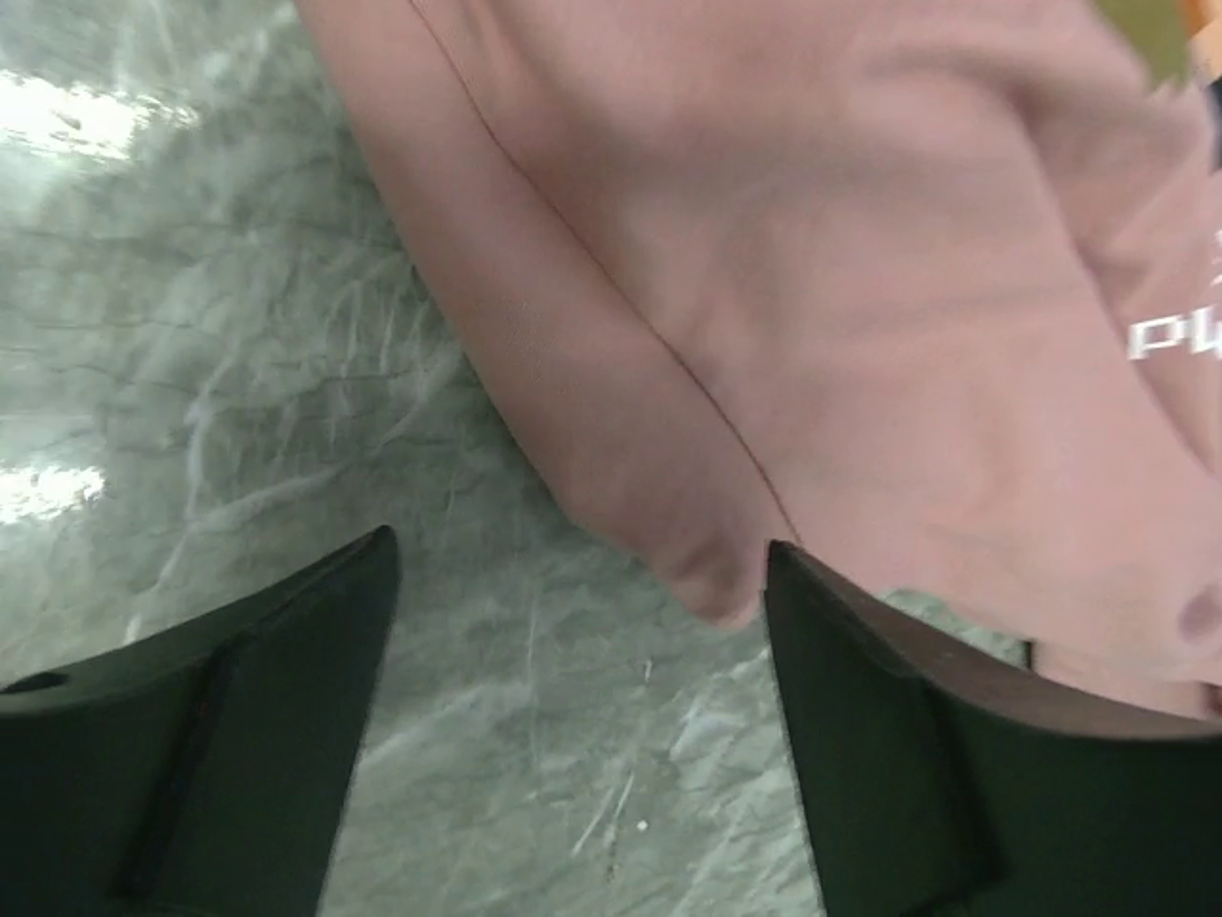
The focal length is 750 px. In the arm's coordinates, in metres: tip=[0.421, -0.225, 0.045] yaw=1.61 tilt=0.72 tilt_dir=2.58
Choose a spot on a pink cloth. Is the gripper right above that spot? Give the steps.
Pink cloth: at (722, 314)
Going straight down, the gripper lands at: (528, 505)
Error right in the picture ≈ 0.041 m
Error up in the picture ≈ 0.044 m
Picture right, in the arm's axes = (cos(yaw), sin(yaw)) = (cos(1.61), sin(1.61)) = (-0.039, 0.999)
Picture up, in the arm's axes = (-sin(yaw), cos(yaw)) = (-0.999, -0.039)
Move = error right × picture right + error up × picture up = 0.041 × (-0.039, 0.999) + 0.044 × (-0.999, -0.039) = (-0.046, 0.039) m
Target = tip + move = (0.421, -0.225) + (-0.046, 0.039) = (0.375, -0.186) m
Distance to move = √((-0.046)² + 0.039²) = 0.060 m
Lined up (within 0.02 m)? 0.060 ≥ 0.02, so no
